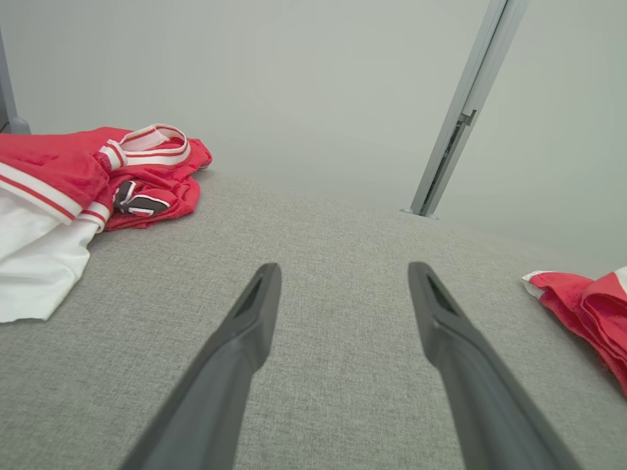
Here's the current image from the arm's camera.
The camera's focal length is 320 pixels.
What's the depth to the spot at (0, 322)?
about 20.5 centimeters
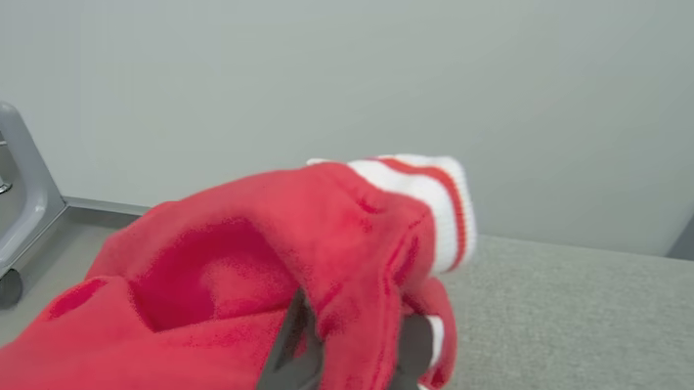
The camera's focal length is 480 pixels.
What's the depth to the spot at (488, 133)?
about 59.4 centimeters
